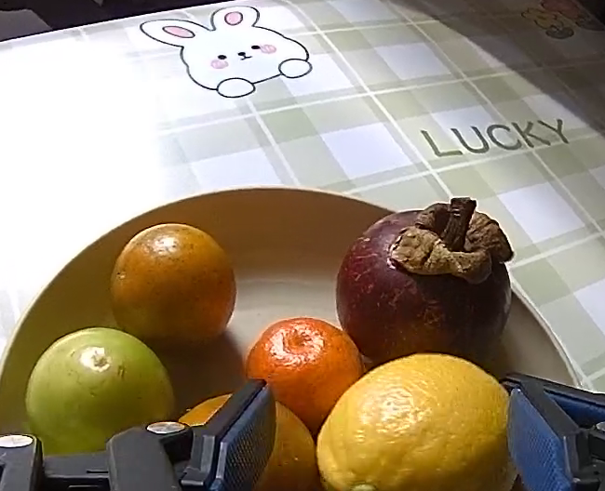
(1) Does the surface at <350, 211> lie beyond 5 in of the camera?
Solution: yes
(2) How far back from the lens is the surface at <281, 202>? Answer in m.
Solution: 0.264 m
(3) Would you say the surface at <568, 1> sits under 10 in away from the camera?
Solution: no
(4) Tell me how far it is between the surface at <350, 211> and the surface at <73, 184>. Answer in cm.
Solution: 11.9 cm
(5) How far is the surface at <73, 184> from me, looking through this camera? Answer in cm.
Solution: 28.7 cm
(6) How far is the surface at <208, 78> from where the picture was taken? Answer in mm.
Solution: 347 mm
